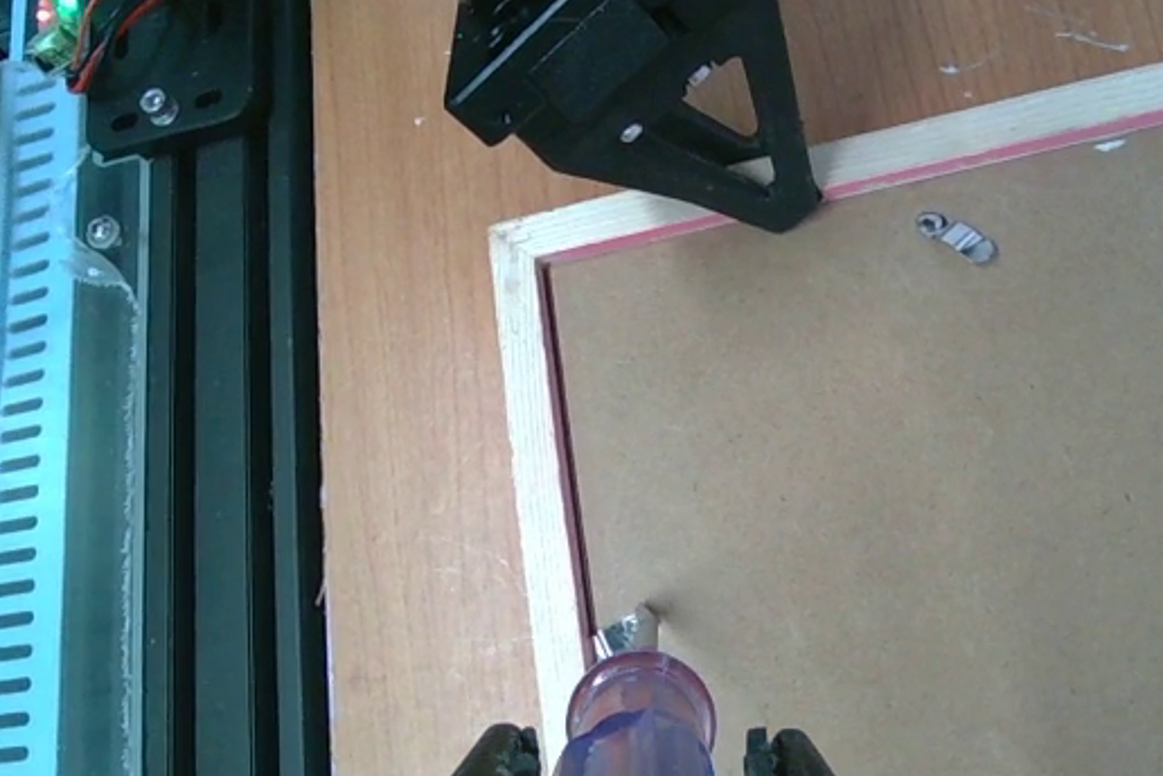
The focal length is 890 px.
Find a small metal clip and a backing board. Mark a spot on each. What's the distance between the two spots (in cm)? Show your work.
Small metal clip: at (977, 247), depth ≈ 24.3 cm
Backing board: at (1001, 528), depth ≈ 22.8 cm
Gap across the image ≈ 7.7 cm
Depth gap = 24.3 - 22.8 = 1.5 cm
Straight-line distance = sqrt(gap across the image^2 + depth gap^2) = sqrt(7.7^2 + 1.5^2) = 7.8 cm
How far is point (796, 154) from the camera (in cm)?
23.2
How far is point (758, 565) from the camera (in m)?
0.241
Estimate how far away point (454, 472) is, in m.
0.276
